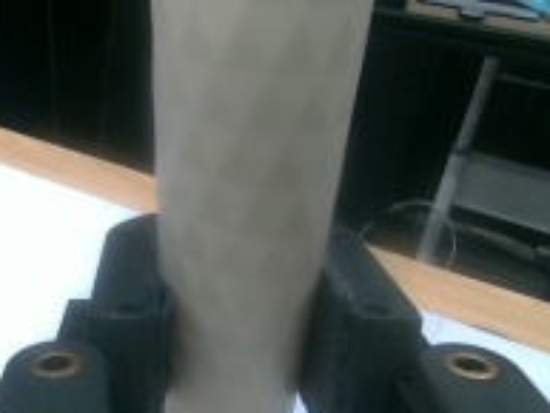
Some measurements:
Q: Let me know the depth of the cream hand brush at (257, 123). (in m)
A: About 0.069 m
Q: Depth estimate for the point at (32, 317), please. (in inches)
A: About 12.6 in
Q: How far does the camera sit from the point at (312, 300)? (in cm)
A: About 8.7 cm
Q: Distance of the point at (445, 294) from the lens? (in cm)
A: About 44.9 cm
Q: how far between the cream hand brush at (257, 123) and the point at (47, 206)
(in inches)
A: About 15.7 in
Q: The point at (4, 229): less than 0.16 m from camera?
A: No
